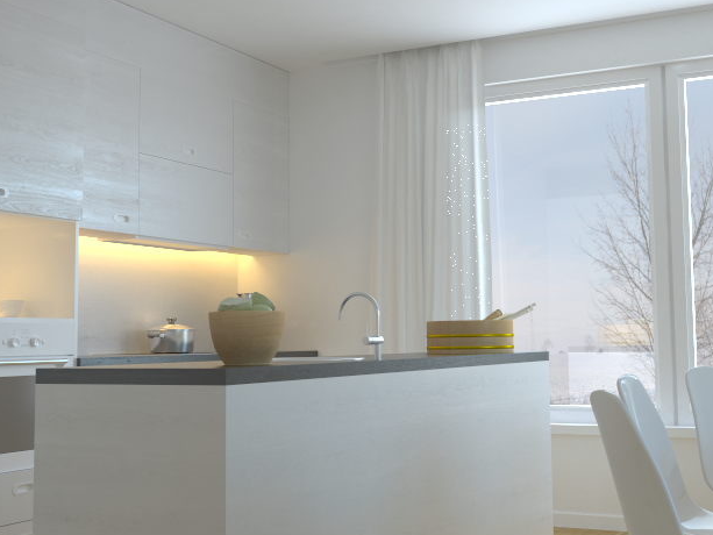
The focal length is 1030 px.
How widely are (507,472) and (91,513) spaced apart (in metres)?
1.90

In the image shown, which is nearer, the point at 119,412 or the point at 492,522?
the point at 119,412

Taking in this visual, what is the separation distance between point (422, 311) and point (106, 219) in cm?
186

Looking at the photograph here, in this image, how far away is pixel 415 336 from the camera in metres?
5.89

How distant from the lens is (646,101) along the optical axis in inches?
216

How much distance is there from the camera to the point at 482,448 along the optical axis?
12.5 ft

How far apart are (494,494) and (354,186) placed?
2.76 meters

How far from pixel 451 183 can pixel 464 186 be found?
8 cm

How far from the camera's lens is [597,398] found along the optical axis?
217 cm

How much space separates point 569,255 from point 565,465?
1143 millimetres

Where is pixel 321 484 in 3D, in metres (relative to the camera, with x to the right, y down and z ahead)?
(-0.09, 0.58, 2.79)

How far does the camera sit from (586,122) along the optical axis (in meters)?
5.65

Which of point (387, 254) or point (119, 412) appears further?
point (387, 254)

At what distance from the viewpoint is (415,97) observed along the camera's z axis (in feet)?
19.7

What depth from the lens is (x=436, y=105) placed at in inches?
233

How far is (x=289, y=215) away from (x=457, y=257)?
122 cm

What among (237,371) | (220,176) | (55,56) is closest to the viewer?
(237,371)

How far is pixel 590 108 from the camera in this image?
18.5 feet

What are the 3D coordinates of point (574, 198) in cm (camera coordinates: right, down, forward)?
(121, -38, 566)

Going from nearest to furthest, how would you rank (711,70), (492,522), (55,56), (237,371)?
(237,371) < (492,522) < (55,56) < (711,70)

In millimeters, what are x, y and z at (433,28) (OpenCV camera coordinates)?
(421, -1308, 5592)

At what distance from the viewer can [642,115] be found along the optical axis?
5.50m

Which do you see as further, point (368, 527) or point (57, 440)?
point (368, 527)
